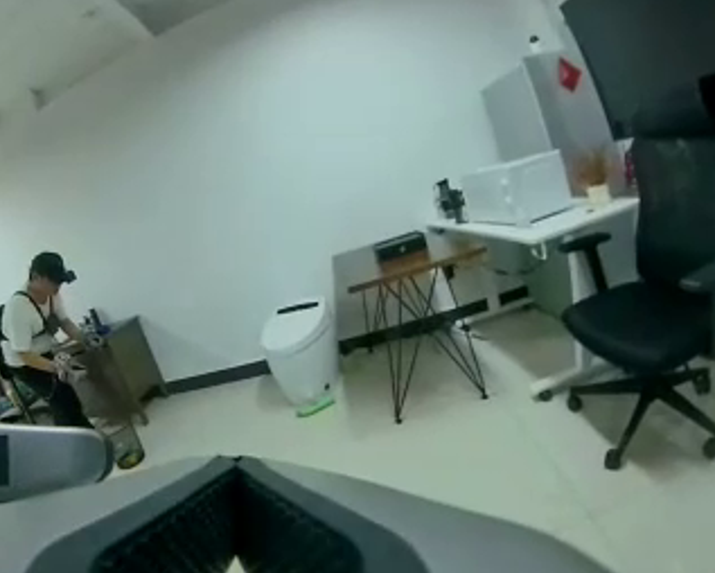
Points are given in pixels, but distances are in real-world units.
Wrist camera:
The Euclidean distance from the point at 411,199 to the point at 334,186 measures 0.51 m.
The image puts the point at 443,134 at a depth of 2.26 m.
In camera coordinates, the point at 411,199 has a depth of 2.33 m.
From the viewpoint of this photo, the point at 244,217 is 2.22 m away.
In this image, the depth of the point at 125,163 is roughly 2.02 m.
